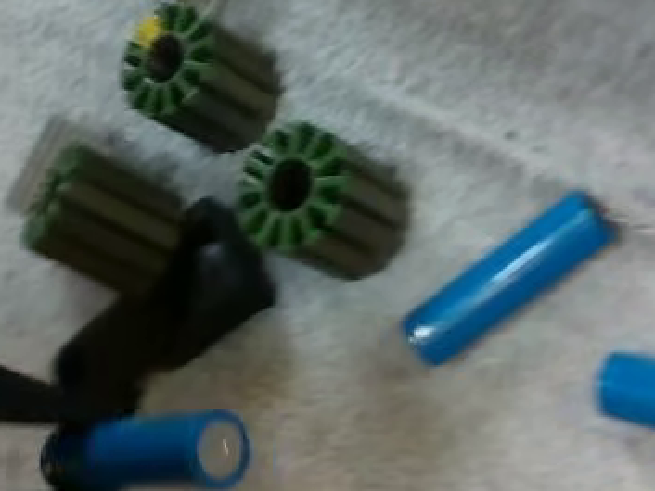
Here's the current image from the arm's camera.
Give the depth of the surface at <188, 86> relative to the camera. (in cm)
About 37.1 cm
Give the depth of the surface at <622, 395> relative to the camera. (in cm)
About 29.2 cm
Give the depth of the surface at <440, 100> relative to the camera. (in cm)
About 36.2 cm
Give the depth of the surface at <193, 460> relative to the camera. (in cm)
About 24.7 cm
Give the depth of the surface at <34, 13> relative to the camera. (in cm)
About 48.3 cm
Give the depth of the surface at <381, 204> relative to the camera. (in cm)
About 34.5 cm
